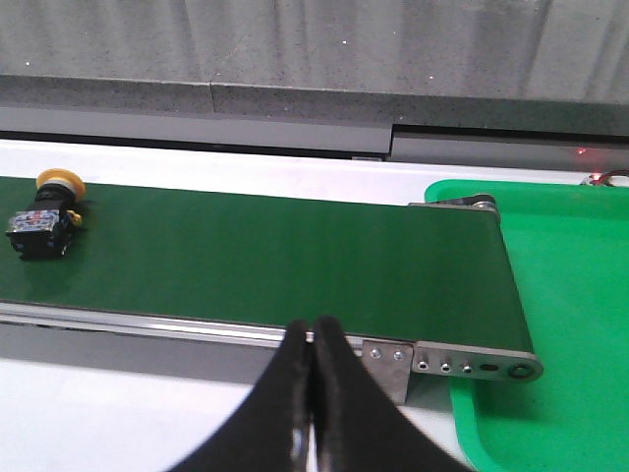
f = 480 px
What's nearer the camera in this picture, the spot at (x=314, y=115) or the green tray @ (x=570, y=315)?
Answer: Going with the green tray @ (x=570, y=315).
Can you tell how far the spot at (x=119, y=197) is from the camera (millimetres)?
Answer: 449 mm.
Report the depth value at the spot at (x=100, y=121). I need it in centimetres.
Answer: Its depth is about 62.7 cm.
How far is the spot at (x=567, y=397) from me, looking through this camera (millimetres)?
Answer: Approximately 359 mm.
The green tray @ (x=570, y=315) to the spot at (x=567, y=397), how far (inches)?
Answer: Around 3.4 in, point to point.
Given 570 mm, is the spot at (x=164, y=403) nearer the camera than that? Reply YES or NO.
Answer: YES
